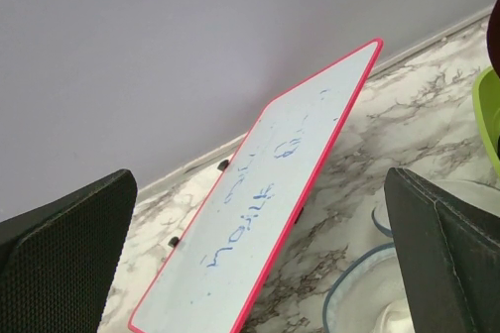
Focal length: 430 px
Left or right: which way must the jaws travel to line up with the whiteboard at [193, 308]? Left
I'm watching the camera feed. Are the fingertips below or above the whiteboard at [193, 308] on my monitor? Above
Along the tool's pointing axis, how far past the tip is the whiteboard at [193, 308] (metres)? Around 0.053 m
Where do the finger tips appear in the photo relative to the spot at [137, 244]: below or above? Above
